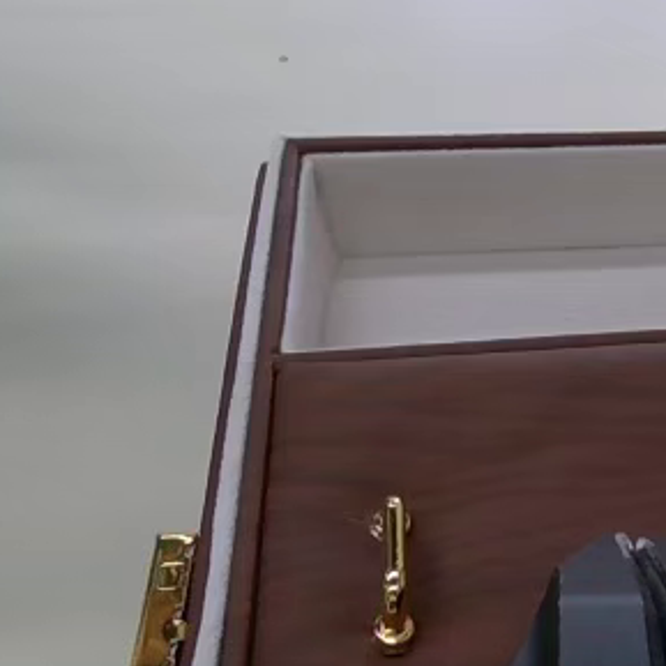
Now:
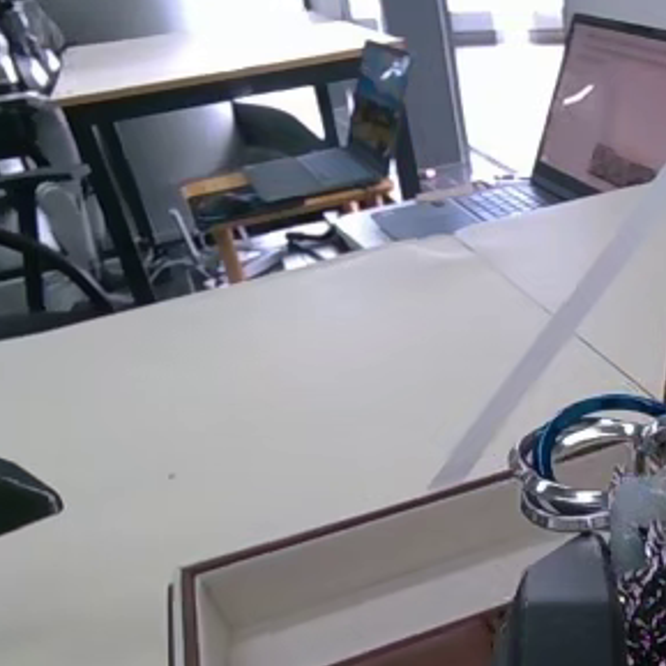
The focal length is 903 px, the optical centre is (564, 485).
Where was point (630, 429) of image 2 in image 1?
moved
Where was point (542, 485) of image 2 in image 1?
moved
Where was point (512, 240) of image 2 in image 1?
out of view
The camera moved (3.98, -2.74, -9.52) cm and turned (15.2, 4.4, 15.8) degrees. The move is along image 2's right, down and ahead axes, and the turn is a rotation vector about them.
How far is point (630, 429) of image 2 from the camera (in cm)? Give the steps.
Match in image 1: it moved, so can't triangulate
Depth by eye ≈ 11.3 cm
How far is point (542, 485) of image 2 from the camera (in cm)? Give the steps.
Match in image 1: it moved, so can't triangulate
Depth by eye ≈ 11.2 cm
